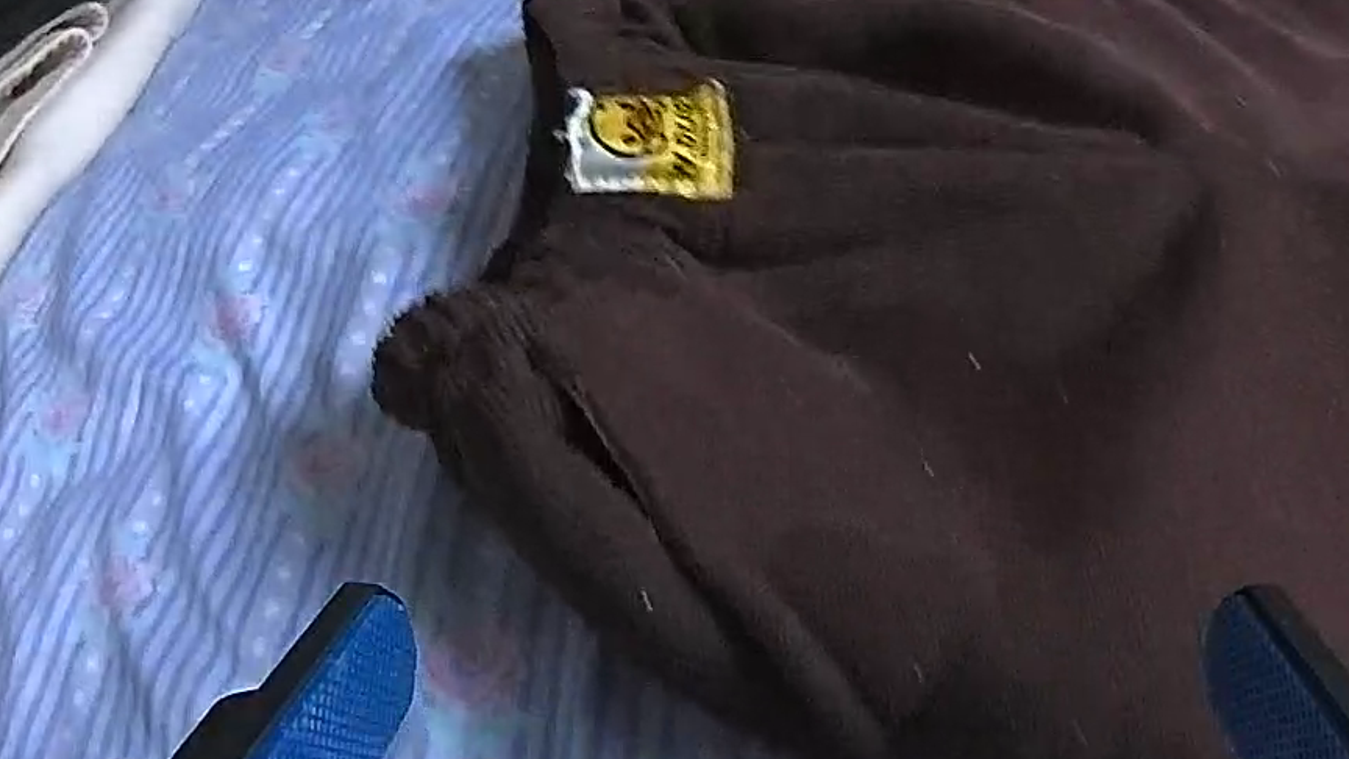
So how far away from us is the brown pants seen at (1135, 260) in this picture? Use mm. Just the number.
201
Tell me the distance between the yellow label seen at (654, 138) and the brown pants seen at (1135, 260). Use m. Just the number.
0.116
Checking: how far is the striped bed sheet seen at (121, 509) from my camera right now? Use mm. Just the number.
197
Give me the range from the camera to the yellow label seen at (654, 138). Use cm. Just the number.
22.9
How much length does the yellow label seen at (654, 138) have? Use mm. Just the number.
41
